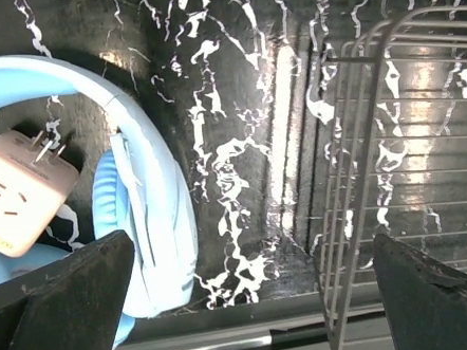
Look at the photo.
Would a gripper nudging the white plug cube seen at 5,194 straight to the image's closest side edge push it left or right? left
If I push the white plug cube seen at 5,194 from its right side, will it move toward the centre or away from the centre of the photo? away from the centre
